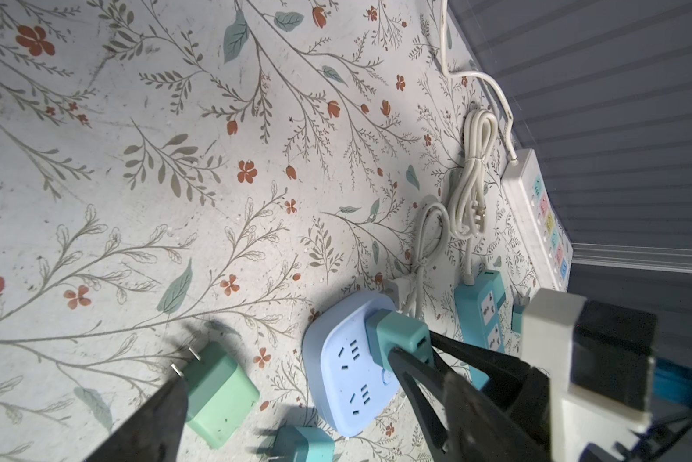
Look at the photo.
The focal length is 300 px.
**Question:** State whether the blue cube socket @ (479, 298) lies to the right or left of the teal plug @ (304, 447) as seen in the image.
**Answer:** right

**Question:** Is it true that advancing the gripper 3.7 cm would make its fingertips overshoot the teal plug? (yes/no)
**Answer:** No.

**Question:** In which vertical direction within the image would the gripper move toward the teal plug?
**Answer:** down

